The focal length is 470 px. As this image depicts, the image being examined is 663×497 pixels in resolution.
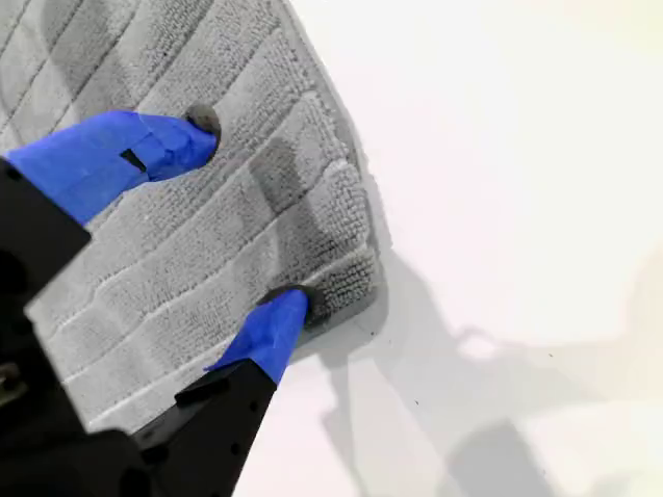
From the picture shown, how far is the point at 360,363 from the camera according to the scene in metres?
0.173

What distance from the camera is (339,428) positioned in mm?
184

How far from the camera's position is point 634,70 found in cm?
11.1

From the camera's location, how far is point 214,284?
6.95 inches

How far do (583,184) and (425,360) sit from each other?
0.244 ft

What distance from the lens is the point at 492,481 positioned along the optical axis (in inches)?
6.10

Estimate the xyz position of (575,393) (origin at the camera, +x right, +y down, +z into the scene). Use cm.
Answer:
(7.1, 4.2, 13.7)

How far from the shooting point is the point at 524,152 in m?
0.129

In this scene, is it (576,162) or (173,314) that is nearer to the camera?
(576,162)

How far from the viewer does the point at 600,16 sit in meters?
0.112

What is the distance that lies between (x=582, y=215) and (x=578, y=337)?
3.5 cm

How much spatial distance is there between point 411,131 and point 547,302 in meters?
0.064

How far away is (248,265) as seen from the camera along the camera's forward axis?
6.88 inches

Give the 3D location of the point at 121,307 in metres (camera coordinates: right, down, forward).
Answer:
(-0.090, 0.025, 0.204)

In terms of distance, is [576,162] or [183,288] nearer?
[576,162]

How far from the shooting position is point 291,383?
0.630ft

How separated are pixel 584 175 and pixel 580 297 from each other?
1.33 inches

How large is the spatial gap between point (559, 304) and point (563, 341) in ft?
0.037

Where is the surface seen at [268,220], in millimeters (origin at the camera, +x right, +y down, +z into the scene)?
(-23, -10, 169)

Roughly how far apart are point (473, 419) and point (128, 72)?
178 millimetres

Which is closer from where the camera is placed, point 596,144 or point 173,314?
point 596,144
